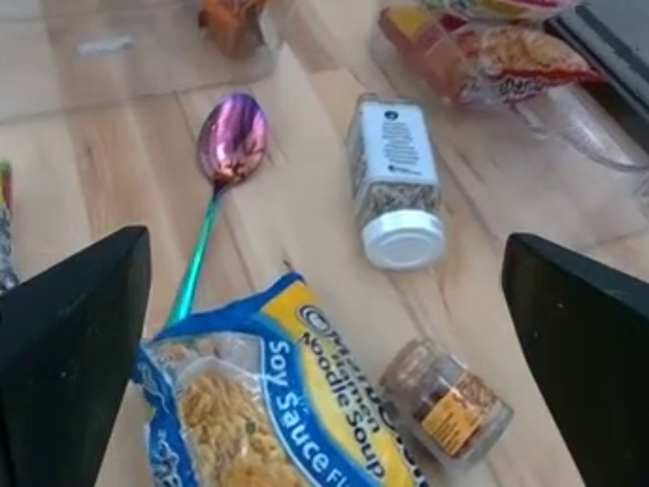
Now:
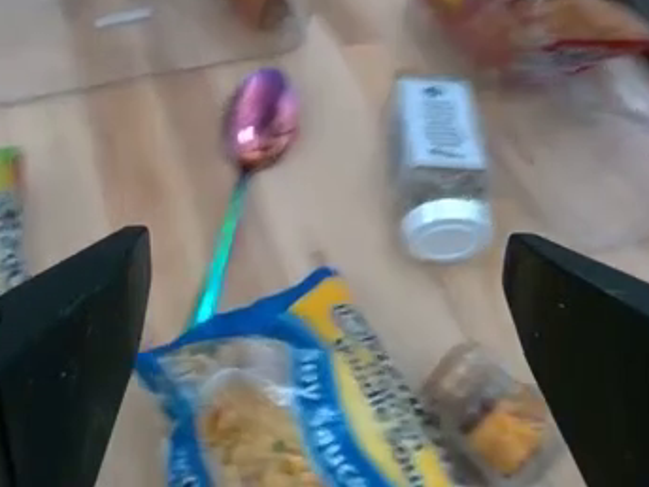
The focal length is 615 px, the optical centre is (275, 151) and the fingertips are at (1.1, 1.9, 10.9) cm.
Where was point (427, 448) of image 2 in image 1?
[383, 430]
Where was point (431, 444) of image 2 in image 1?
[386, 427]
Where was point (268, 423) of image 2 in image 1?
[241, 406]
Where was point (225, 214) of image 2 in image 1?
[201, 225]
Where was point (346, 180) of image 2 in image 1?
[312, 195]
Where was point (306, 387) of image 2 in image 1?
[275, 375]
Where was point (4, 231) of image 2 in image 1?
out of view
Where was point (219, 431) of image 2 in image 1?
[196, 413]
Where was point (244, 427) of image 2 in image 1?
[219, 410]
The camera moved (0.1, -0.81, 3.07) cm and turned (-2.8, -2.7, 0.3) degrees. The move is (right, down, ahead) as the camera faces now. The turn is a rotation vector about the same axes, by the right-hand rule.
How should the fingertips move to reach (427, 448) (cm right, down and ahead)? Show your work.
Match in image 1: (383, 430)
Lens distortion: small
Without the rotation = (383, 430) rotated by (2.8, 2.7, -0.3) degrees = (412, 396)
Disparity in y = 396 - 448 = -52 px
Pixels from centre = 396 - 151 = 245 px
Depth = (focal length * move down - pixels from centre * move ahead) / disparity = (615 * (-0.81) - 245 * 3.07) / (-52) = (-498.15 - 752.15) / (-52) = -1250.3 / (-52) = 24.0 cm
Right of the camera = (x - centre x) * depth / focal length = (427 - 275) * 24.0 / 615 = 5.9 cm
Down from the camera = (y - centre y) * depth / focal length = (448 - 151) * 24.0 / 615 = 11.6 cm
From the fingertips = (right, down, depth) - fingertips = (5.9, 11.6, 24.0) - (1.1, 1.9, 10.9) = (4.8, 9.7, 13.1) cm
Between the fingers? no
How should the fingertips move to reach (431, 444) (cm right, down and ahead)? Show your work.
Match in image 1: (386, 427)
Lens distortion: small
Without the rotation = (386, 427) rotated by (2.8, 2.7, -0.3) degrees = (415, 393)
Disparity in y = 393 - 444 = -51 px
Pixels from centre = 393 - 151 = 242 px
Depth = (focal length * move down - pixels from centre * move ahead) / disparity = (615 * (-0.81) - 242 * 3.07) / (-51) = (-498.15 - 742.94) / (-51) = -1241.09 / (-51) = 24.3 cm
Right of the camera = (x - centre x) * depth / focal length = (431 - 275) * 24.3 / 615 = 6.2 cm
Down from the camera = (y - centre y) * depth / focal length = (444 - 151) * 24.3 / 615 = 11.6 cm
From the fingertips = (right, down, depth) - fingertips = (6.2, 11.6, 24.3) - (1.1, 1.9, 10.9) = (5.1, 9.7, 13.4) cm
Between the fingers? no
